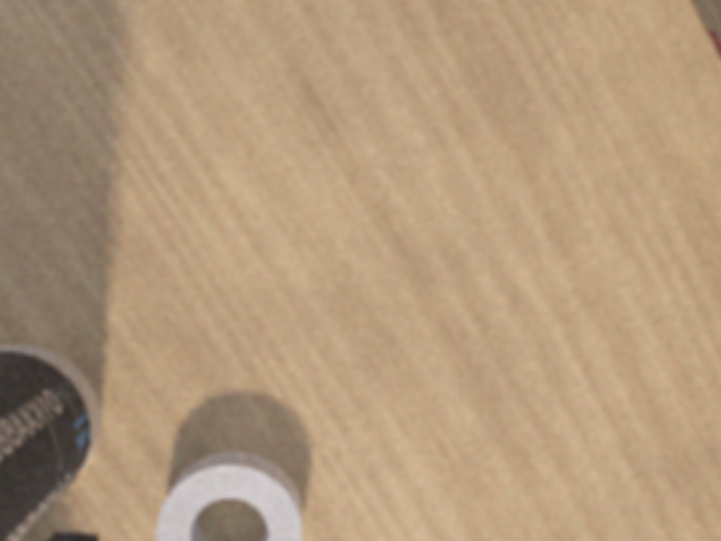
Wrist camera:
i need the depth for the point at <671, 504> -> ~34.6 cm.
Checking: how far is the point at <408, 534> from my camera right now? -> ~34.0 cm.
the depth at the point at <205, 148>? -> ~32.3 cm.
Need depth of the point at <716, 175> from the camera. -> ~33.6 cm.
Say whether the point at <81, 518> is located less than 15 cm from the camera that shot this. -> No.
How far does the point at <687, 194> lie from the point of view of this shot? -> ~33.6 cm.
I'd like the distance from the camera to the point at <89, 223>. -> ~32.3 cm.
